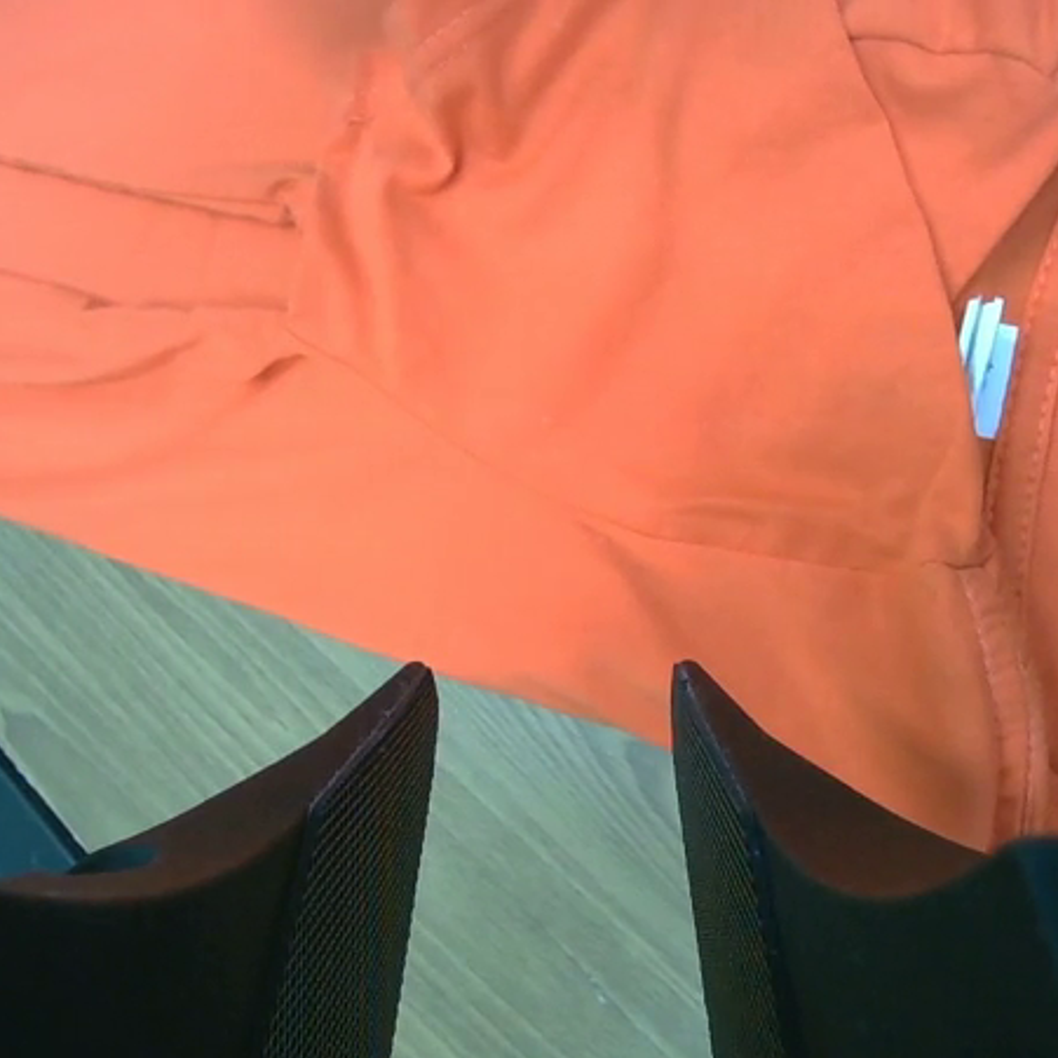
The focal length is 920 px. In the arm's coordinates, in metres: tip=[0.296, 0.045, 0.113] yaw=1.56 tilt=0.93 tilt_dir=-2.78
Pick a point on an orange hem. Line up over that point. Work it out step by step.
Orange hem: pixel (669, 622)
Spot straight below the gripper: (720, 631)
Offset right in the image ≈ -0.013 m
Offset up in the image ≈ 0.002 m
Image right, in the arm's axes = (cos(yaw), sin(yaw)) = (cos(1.56), sin(1.56)) = (0.011, 1.000)
Image up, in the arm's axes = (-sin(yaw), cos(yaw)) = (-1.000, 0.011)
Move = offset right × image right + offset up × image up = -0.013 × (0.011, 1.000) + 0.002 × (-1.000, 0.011) = (-0.002, -0.013) m
Goal = tip + move = (0.296, 0.045) + (-0.002, -0.013) = (0.294, 0.032) m
Distance to move = √((-0.002)² + (-0.013)²) = 0.013 m
Lined up already (within 0.02 m)? 0.013 < 0.02, so yes
